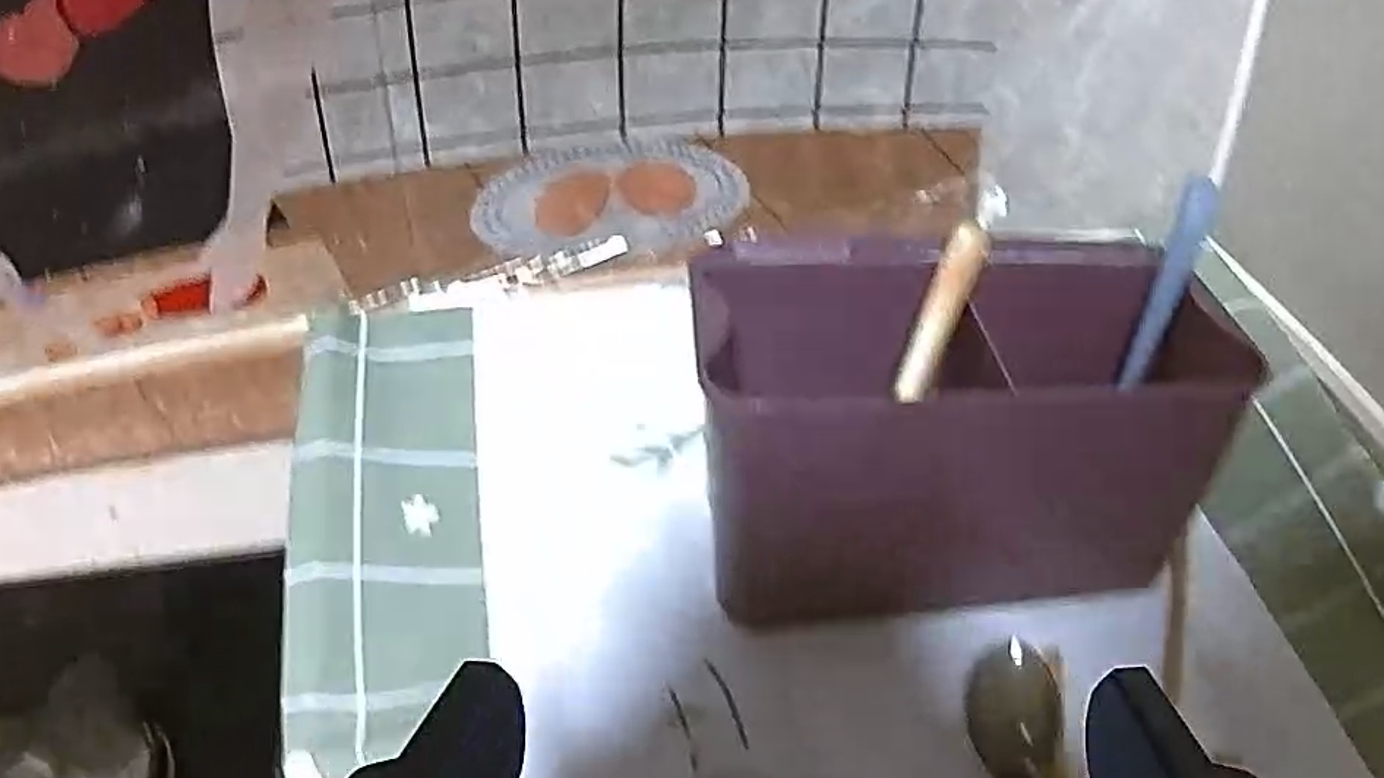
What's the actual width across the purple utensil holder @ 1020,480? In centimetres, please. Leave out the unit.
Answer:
11.3
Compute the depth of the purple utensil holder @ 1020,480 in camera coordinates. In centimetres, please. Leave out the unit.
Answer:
28.1
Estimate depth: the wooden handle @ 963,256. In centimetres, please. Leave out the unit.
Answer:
30.5
